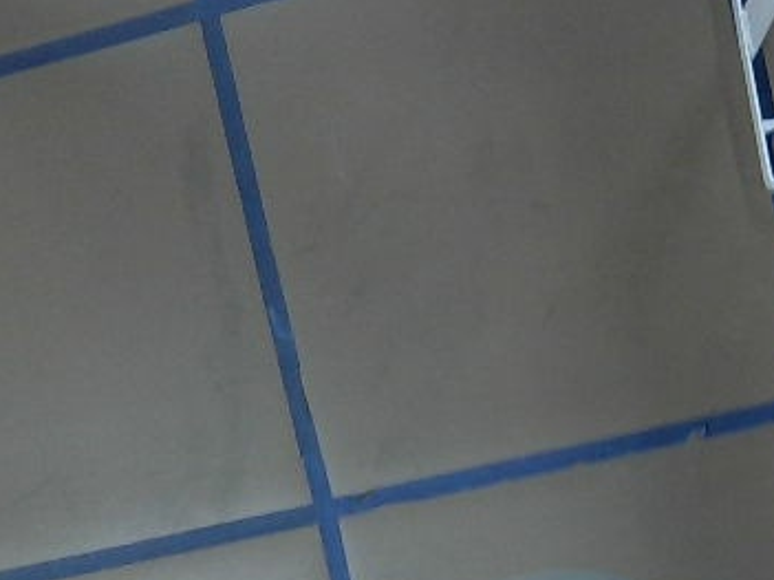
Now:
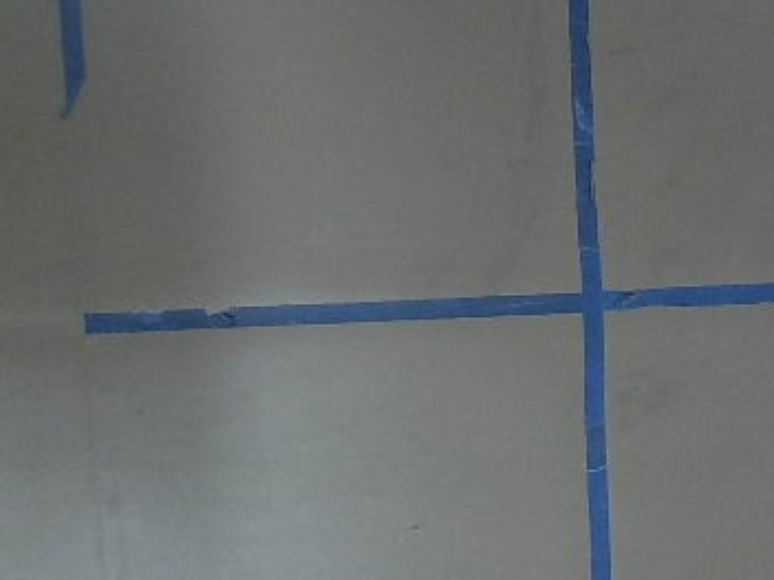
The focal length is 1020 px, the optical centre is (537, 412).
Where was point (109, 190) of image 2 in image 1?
out of view
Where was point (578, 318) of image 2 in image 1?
[314, 530]
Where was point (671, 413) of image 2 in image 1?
out of view
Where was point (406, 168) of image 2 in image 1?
[117, 410]
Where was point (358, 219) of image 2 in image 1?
[80, 468]
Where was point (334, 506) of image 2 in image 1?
out of view
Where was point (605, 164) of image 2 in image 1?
[311, 369]
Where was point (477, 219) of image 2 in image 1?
[195, 447]
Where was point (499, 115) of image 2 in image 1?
[197, 340]
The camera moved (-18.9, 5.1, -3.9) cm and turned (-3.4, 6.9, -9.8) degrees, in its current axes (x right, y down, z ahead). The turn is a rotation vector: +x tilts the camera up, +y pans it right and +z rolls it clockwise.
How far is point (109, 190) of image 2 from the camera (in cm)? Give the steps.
Same point in image 1: out of view, so can't triangulate
Depth by eye ≈ 49.6 cm
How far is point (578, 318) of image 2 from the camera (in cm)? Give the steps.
Same point in image 1: (314, 530)
Lens distortion: small
With the camera's turn undone = (314, 530) rotated by (3.4, -6.9, 9.8) degrees = (170, 421)
Parallax in x = 170 - 578 = -408 px
Pixels from centre = 170 - 537 = -367 px
Depth = (focal length · move right - pixels from centre · move ahead) / parallax = (1020 · (-18.9) - (-367) · (-3.9)) / (-408) = (-19278 - 1431.3) / (-408) = -20709.3 / (-408) = 50.8 cm
